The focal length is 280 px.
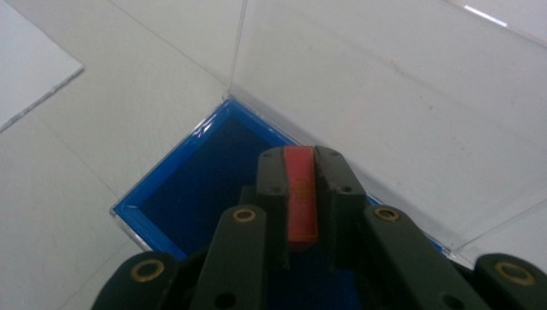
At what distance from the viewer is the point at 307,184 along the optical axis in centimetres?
9.8

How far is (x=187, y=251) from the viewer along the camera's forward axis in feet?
0.409

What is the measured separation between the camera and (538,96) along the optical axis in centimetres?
17.6

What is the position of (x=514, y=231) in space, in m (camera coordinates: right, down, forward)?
(0.125, 0.039, 0.144)

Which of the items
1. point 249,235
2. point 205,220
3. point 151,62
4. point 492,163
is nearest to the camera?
point 249,235

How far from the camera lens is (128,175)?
0.156 m

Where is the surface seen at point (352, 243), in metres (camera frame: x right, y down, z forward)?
(0.022, 0.024, 0.078)

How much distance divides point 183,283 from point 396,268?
0.044 m

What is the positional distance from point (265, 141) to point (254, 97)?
0.041 meters

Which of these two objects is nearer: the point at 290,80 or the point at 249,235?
the point at 249,235

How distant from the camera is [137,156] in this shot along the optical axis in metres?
0.160

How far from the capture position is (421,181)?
0.155m

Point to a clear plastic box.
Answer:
(360,71)

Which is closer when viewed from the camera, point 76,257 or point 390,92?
point 76,257

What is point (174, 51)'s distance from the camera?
0.628 feet

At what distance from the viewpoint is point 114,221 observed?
0.478 ft

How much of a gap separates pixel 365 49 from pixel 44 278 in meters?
0.226

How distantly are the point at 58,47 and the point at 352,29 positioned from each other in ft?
0.675
